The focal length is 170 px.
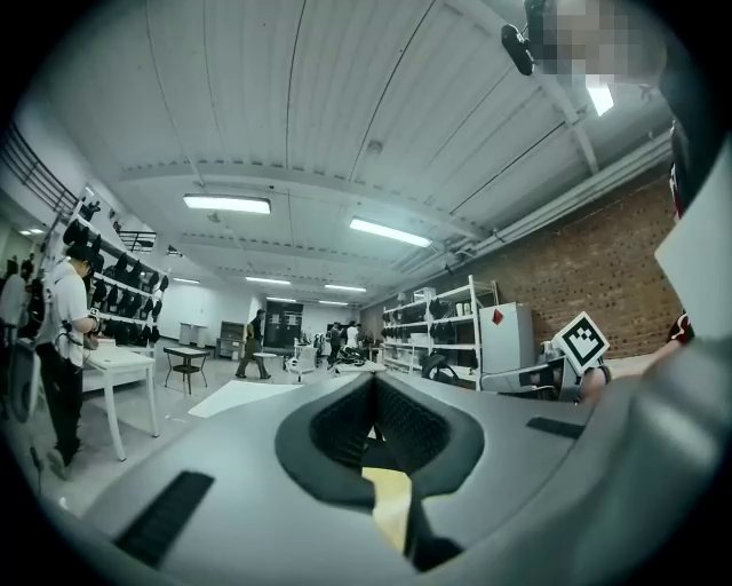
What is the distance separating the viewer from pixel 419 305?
124.30 inches

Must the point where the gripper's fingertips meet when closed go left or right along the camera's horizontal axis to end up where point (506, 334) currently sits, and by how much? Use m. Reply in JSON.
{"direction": "right", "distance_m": 1.559}

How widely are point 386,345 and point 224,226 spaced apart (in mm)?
3858

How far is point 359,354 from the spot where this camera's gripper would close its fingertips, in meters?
2.16

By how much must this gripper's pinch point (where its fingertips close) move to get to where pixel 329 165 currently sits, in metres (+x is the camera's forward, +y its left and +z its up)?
(1.379, 0.344, 1.272)

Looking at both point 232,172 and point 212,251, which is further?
point 212,251

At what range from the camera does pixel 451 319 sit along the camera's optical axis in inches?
91.88

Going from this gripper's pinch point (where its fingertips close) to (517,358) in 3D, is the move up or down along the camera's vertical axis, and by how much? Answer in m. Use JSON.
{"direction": "down", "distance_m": 0.686}

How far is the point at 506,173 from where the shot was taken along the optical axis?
4.297 ft

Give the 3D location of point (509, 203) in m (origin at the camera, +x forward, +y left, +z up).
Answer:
(1.696, -1.865, 1.094)

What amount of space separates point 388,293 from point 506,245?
2.88m

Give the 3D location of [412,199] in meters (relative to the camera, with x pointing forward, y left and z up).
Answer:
(1.911, -0.581, 1.067)

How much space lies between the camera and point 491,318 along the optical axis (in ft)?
5.78

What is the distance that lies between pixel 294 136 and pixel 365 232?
167.3 cm

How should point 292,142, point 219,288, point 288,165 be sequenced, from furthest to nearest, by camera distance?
point 219,288 → point 288,165 → point 292,142

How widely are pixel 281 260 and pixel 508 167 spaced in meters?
3.93

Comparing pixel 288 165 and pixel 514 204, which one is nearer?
pixel 288 165

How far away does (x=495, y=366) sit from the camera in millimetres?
1593

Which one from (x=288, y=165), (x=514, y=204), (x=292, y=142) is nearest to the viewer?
(x=292, y=142)

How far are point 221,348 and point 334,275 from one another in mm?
3562

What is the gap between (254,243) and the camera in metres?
2.80

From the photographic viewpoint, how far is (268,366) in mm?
3742

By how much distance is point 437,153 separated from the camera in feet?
4.23

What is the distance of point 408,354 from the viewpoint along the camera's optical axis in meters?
3.10

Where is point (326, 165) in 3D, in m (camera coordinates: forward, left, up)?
(1.490, 0.371, 1.223)

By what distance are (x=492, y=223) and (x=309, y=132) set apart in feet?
8.56
